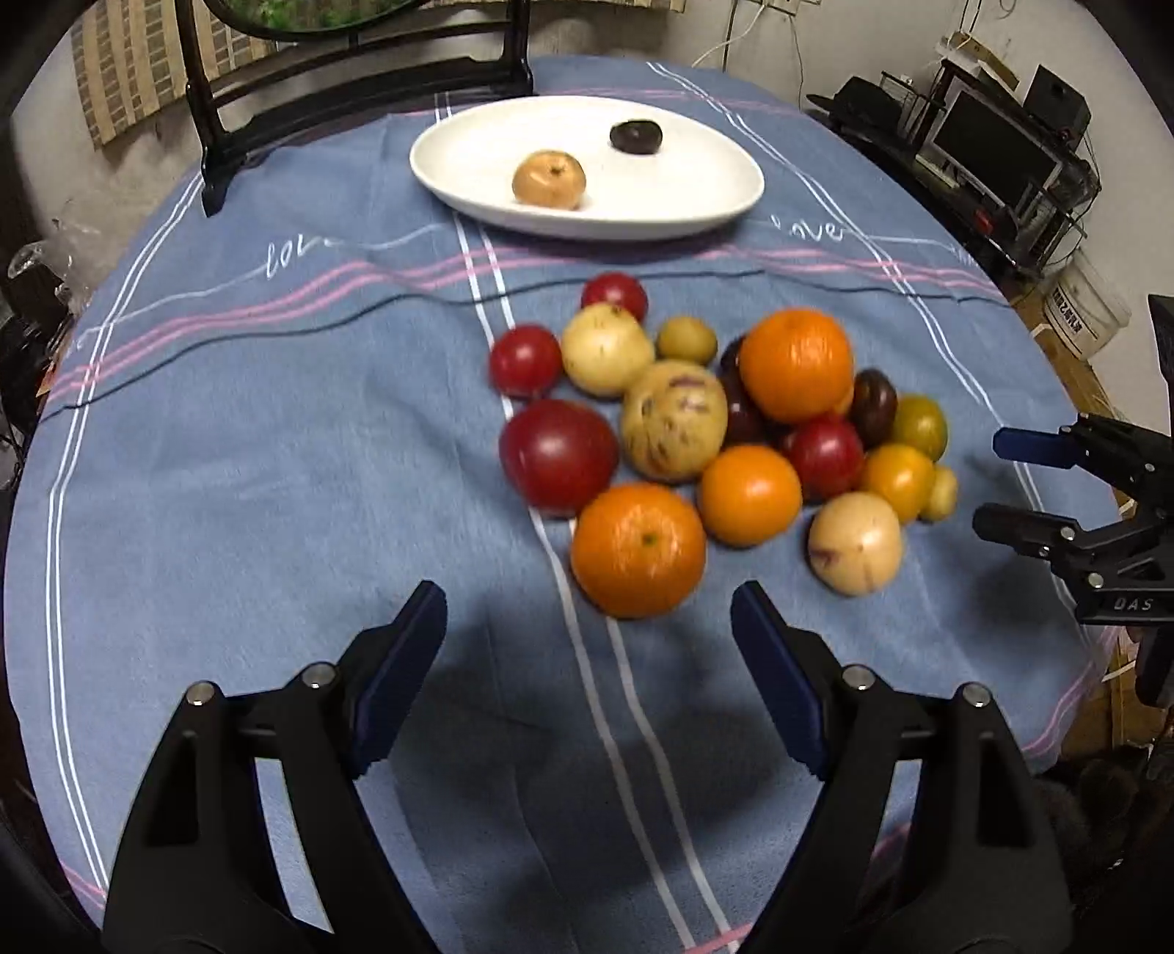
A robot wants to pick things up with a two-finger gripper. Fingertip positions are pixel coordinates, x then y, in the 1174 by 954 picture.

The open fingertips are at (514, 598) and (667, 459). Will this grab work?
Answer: Yes

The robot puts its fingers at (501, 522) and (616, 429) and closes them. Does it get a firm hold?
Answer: Yes

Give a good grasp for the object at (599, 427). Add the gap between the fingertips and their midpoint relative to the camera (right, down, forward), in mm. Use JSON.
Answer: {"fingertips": [[519, 568], [661, 467]], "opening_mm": 64, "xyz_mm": [3, 17, 156]}

